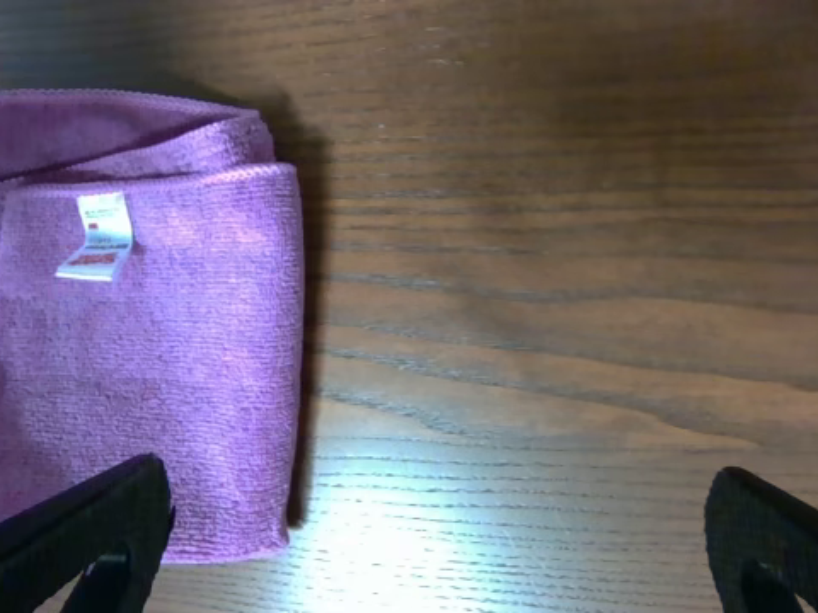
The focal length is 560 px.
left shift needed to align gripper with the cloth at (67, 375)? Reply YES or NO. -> YES
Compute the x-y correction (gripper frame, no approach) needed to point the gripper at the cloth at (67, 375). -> 142 millimetres left; 42 millimetres down
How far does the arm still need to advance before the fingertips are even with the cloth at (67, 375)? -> about 108 millimetres
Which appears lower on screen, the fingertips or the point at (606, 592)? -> the point at (606, 592)
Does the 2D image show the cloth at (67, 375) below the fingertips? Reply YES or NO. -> NO
